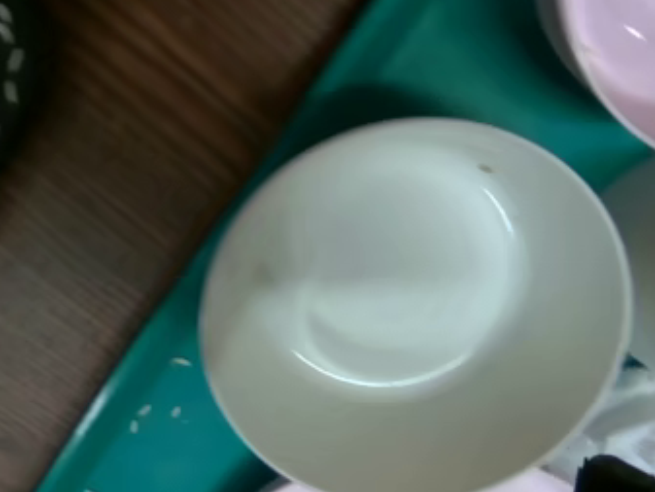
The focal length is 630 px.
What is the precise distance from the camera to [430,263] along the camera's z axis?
8.64 inches

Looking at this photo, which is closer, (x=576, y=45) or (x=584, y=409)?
(x=576, y=45)

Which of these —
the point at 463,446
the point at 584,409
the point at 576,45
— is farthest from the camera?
the point at 463,446

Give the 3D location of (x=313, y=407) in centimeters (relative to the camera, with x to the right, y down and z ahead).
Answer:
(-0.5, 5.5, 21.6)

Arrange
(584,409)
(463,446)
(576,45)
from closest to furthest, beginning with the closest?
(576,45) → (584,409) → (463,446)

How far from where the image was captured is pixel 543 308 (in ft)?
0.689

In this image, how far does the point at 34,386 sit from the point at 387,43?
176mm

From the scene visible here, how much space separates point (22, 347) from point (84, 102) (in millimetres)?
94

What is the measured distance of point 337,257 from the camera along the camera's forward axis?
216 millimetres

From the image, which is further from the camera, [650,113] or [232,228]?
[650,113]

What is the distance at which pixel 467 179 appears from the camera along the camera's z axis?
20.9 centimetres

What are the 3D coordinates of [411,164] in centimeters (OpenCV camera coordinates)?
(2.6, -2.6, 20.6)

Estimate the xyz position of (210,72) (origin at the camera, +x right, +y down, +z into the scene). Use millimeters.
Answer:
(-37, -55, 198)

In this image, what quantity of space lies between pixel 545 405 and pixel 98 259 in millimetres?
155

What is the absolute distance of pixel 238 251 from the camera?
0.177 metres

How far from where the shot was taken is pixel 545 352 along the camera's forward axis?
0.679ft

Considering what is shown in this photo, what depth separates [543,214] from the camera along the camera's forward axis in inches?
7.72

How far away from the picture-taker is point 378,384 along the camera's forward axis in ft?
0.759

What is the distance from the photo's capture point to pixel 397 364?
0.231 metres

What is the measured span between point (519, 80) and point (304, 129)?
0.229 feet

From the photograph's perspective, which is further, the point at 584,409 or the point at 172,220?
the point at 172,220

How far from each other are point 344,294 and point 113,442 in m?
0.107

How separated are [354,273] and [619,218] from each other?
0.085 metres
